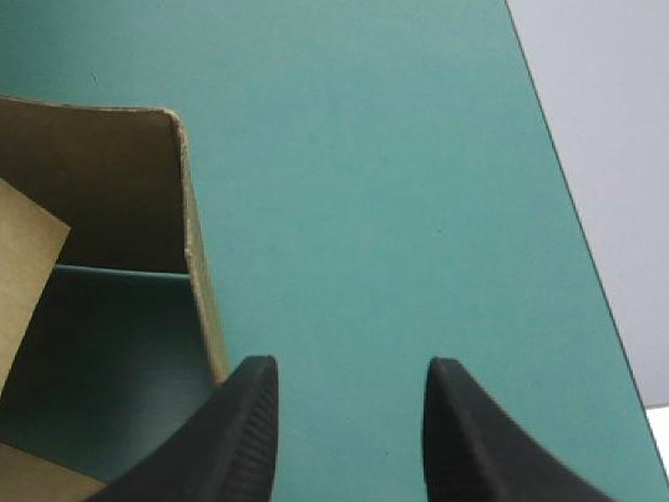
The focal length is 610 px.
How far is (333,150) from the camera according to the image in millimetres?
471

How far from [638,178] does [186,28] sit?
1.411 feet

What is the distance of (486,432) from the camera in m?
0.09

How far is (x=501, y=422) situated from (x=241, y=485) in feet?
0.13

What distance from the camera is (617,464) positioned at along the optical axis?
0.39m

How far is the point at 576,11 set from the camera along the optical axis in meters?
0.67

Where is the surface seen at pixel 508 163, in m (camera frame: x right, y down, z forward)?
(0.140, -0.070, 0.490)

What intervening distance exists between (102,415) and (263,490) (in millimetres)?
282

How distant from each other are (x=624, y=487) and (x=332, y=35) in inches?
15.93

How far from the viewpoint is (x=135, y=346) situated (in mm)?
380

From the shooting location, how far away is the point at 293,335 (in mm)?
396

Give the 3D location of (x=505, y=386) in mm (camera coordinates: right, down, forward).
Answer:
(111, 88, 401)

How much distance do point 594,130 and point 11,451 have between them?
0.55 metres

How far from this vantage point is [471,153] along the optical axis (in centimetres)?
49.0

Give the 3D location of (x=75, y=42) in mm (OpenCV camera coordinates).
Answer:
(-199, -160, 478)

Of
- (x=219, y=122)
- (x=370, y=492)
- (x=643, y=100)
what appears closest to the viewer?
(x=370, y=492)

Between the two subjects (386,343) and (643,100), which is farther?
(643,100)

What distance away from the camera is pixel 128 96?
464 mm

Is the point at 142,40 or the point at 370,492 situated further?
the point at 142,40

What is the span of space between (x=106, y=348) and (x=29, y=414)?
0.05 m

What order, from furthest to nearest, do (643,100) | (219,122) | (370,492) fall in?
(643,100), (219,122), (370,492)

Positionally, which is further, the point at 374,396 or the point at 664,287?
the point at 664,287

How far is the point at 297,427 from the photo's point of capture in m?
0.37
